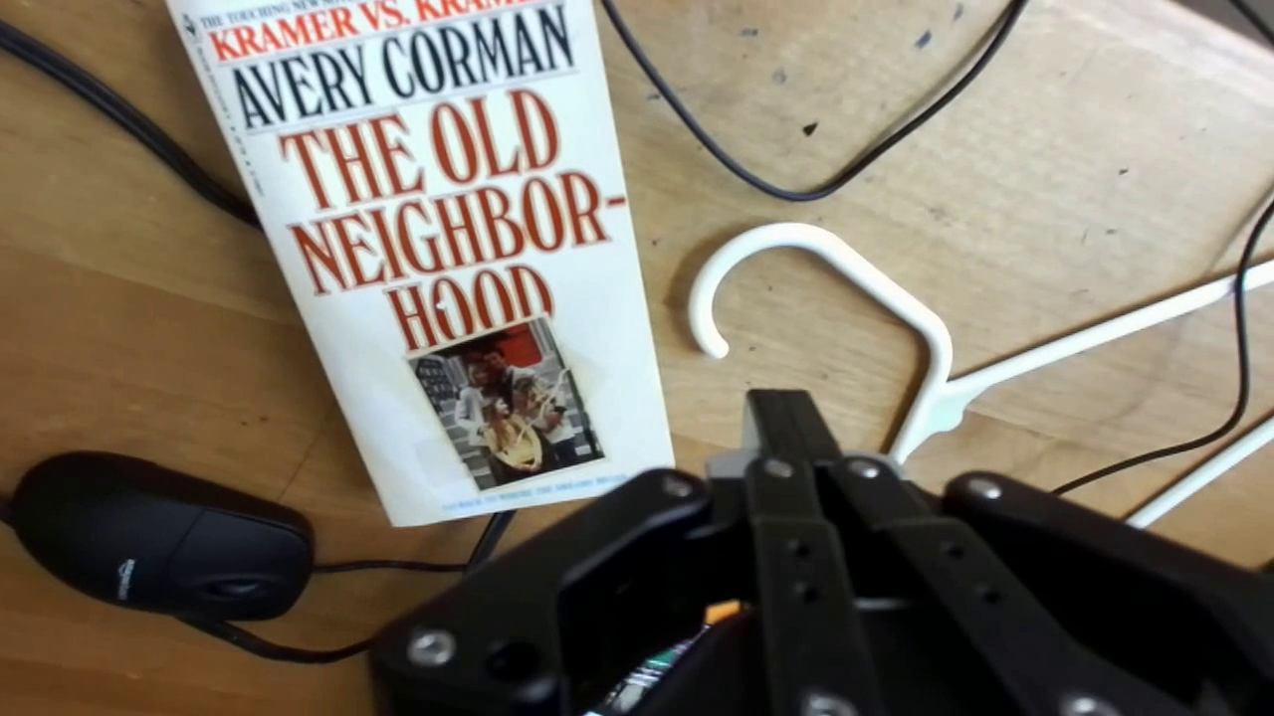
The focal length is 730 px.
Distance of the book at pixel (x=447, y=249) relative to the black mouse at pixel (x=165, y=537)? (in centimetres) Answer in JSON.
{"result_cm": 15.5}
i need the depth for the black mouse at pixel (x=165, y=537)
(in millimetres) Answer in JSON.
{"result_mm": 263}
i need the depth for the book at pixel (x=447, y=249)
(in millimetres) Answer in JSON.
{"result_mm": 219}
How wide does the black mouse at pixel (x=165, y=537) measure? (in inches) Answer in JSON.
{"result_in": 2.1}
